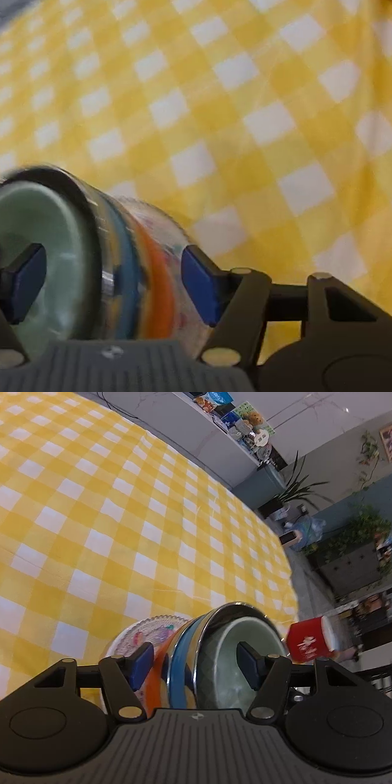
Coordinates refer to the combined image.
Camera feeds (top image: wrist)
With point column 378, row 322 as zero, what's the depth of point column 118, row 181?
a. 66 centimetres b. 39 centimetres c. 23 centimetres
c
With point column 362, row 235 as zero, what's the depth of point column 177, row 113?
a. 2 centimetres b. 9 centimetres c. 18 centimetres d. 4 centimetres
b
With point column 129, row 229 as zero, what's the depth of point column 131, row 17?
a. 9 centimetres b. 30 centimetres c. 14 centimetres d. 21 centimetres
d
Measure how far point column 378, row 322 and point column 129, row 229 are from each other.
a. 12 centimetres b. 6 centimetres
a
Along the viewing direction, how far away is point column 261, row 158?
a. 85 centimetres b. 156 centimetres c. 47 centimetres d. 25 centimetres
d
